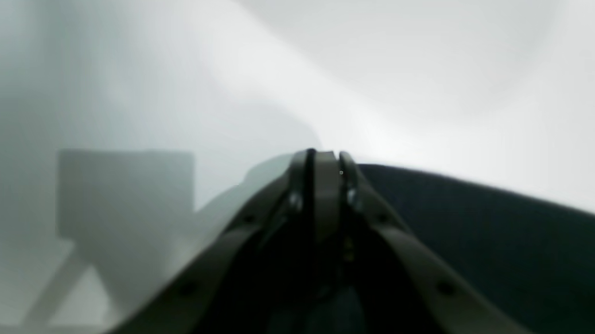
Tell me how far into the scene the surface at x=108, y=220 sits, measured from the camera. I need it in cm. Around 12.6cm
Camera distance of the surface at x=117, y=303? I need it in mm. Around 126mm
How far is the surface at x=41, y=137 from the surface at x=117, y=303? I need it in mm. Around 72mm
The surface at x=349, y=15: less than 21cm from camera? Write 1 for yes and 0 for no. 1
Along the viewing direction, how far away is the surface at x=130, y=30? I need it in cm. Around 12.6cm
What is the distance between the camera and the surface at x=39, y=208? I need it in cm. Around 12.7cm
